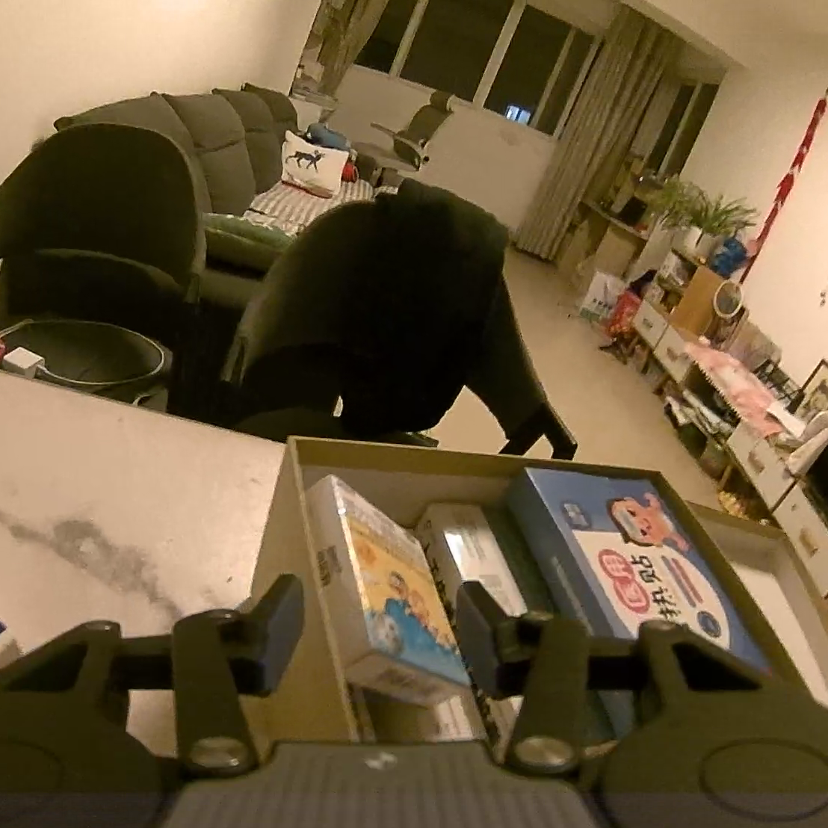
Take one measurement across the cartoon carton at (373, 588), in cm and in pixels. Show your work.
Physical span ≈ 9.4 cm
Endpoints: (333, 474), (415, 703)
Span in the image = √((415 - 333)² + (703 - 474)²) = 243 px
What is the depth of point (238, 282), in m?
1.02
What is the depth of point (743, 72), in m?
2.57
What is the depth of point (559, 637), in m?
0.09
